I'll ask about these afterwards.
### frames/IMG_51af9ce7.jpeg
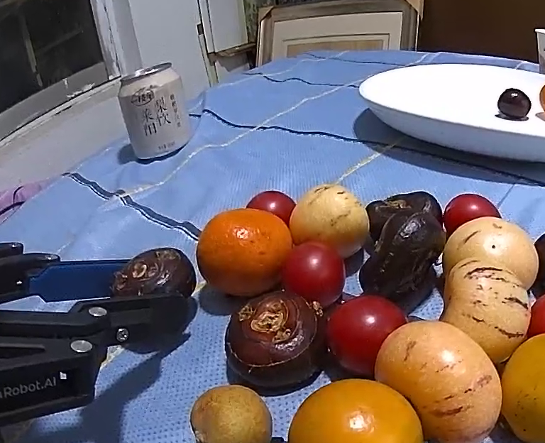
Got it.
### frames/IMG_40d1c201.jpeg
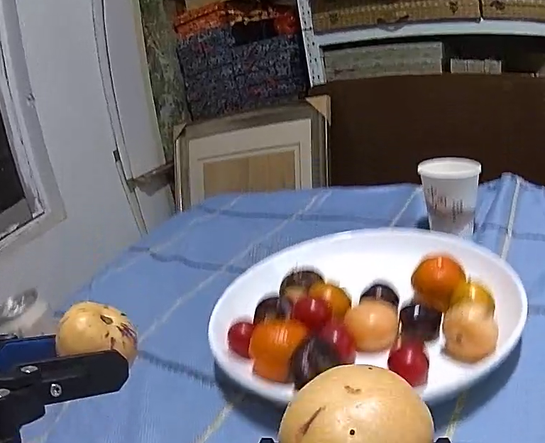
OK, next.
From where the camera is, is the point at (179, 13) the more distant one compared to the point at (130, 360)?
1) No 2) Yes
2
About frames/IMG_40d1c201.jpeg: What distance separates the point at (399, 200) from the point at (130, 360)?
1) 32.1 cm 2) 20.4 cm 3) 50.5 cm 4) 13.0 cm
3
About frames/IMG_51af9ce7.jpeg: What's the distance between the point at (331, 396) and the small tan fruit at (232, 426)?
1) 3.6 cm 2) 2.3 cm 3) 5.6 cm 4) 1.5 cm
1
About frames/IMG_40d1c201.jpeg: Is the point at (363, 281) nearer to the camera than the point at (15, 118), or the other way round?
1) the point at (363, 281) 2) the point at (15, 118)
1
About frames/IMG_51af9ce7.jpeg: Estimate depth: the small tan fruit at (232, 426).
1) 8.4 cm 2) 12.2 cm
2
